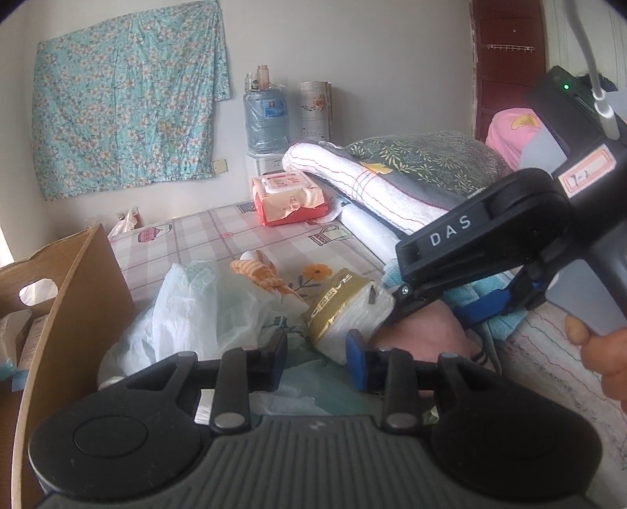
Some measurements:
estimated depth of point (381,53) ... 1.7 m
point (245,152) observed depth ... 1.8 m
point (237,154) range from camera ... 1.8 m
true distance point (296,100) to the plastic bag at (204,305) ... 1.8 m
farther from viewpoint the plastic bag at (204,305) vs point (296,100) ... point (296,100)
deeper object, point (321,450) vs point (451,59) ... point (451,59)
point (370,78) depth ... 1.8 m
